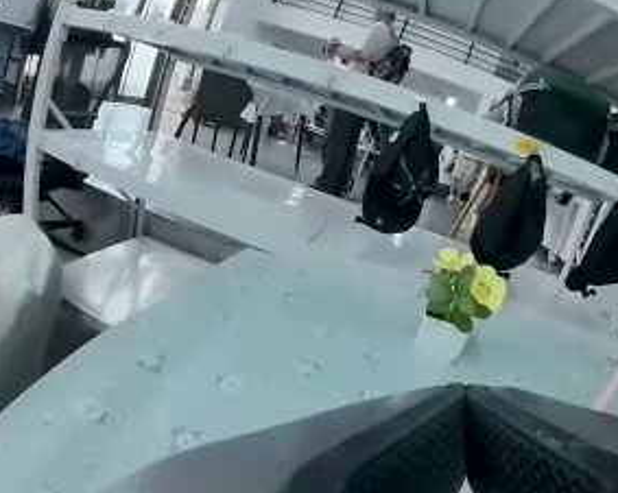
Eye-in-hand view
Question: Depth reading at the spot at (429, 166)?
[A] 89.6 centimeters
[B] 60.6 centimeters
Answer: B

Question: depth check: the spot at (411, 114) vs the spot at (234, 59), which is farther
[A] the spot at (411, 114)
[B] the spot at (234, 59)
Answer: B

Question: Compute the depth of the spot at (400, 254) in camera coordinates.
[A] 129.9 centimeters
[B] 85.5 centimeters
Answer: B

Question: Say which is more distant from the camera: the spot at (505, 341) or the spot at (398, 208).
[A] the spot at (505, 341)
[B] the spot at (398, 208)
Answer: B

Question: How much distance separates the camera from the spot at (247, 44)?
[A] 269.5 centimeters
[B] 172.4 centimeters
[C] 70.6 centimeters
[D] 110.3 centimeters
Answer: C

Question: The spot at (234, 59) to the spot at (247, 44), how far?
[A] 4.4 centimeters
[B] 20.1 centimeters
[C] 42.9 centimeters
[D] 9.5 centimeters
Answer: A

